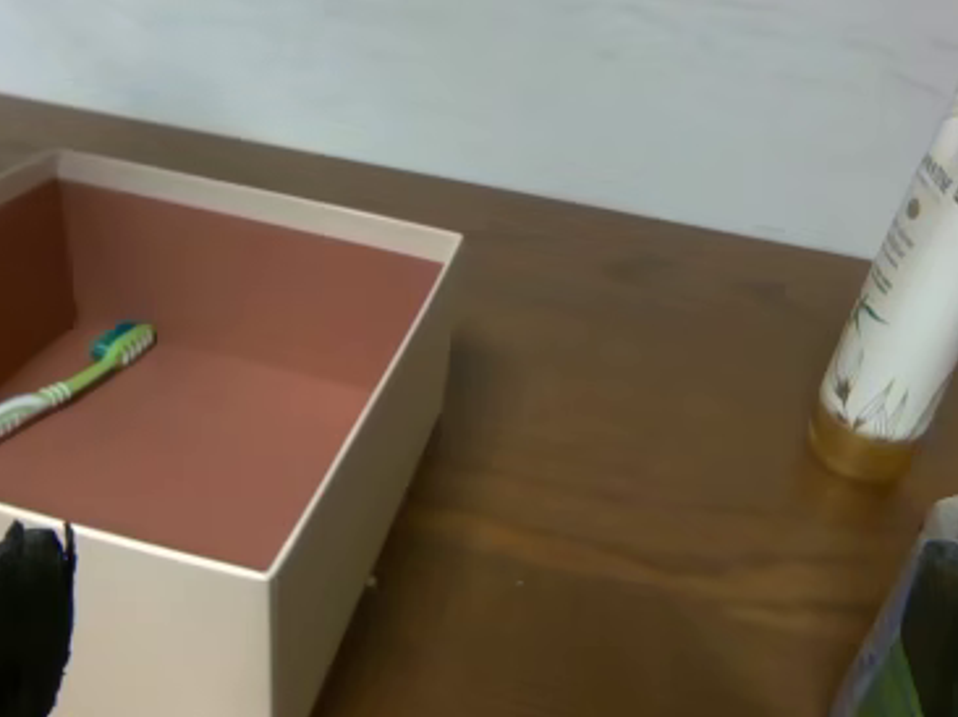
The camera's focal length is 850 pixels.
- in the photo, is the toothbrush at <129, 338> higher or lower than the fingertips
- In the photo, the toothbrush at <129, 338> appears higher than the fingertips.
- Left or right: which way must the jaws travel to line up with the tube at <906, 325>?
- Measured against the claw, the tube at <906, 325> lies right.
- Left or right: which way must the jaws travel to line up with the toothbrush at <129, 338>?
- Measured against the claw, the toothbrush at <129, 338> lies left.
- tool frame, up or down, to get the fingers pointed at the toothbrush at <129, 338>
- For pointing at the toothbrush at <129, 338>, the required vertical shift in gripper coordinates is down.
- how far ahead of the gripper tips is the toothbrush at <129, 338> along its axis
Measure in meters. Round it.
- Along the gripper's pointing direction, the toothbrush at <129, 338> lies ahead of the fingertips by 0.28 m.
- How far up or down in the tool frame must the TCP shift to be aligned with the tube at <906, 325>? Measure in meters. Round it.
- The gripper's vertical error to the tube at <906, 325>, expressed in its own frame, is 0.08 m down.
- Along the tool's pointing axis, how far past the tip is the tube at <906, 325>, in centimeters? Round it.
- Depth-wise, along the approach, the tube at <906, 325> lies in front of the fingers by 23 cm.
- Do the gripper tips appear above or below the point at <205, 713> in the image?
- In the image, the gripper tips are above the point at <205, 713>.
